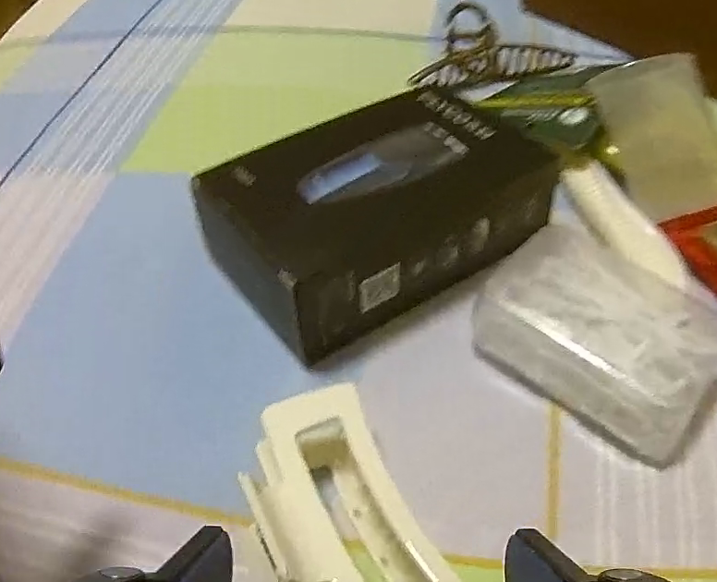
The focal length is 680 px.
What's the camera depth reading for the point at 565,18 (millimetres)? Number only.
Answer:
453
is the point at 233,302 closer than 400 mm to the camera
Answer yes or no.
Answer:
yes
How far does the camera sit from the point at 252,330 (millimetres)? Number only.
Answer:
268
From this vantage point, how far off is the point at 78,394 (millimetres)? Number only.
Answer:
249
What's the distance to the point at 565,122 from the camera position (millimetres)? Number only.
Answer:
317
Tell me how far into the scene the point at 106,506 sits, measured from the camera. In millimetres, please. Number only.
Answer:
216
